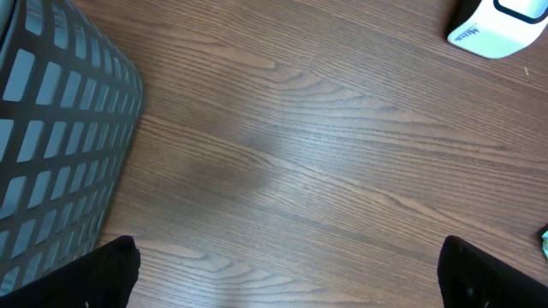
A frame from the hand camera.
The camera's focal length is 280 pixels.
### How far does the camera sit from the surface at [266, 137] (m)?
Looks like 0.387 meters.

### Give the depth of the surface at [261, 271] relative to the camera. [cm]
It's roughly 39.9 centimeters from the lens.

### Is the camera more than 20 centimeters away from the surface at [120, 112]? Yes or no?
Yes.

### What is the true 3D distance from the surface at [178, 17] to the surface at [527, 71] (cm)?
About 50.7 centimeters.

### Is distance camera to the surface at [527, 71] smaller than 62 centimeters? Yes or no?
Yes.

